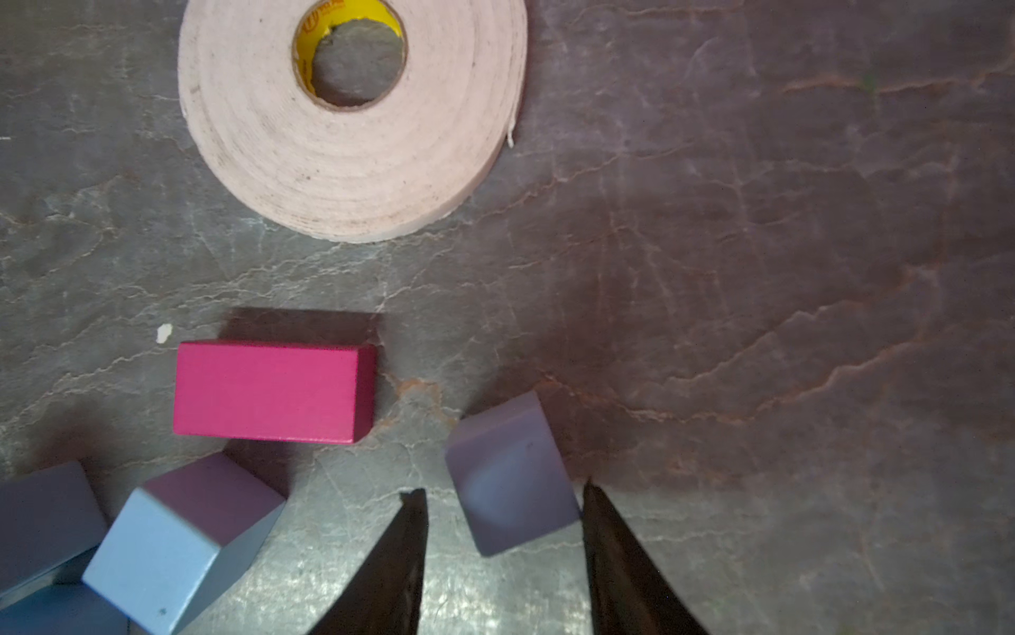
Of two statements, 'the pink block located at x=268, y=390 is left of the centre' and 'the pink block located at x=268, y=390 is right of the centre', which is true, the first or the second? the first
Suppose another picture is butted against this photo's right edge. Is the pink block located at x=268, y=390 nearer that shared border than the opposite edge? no
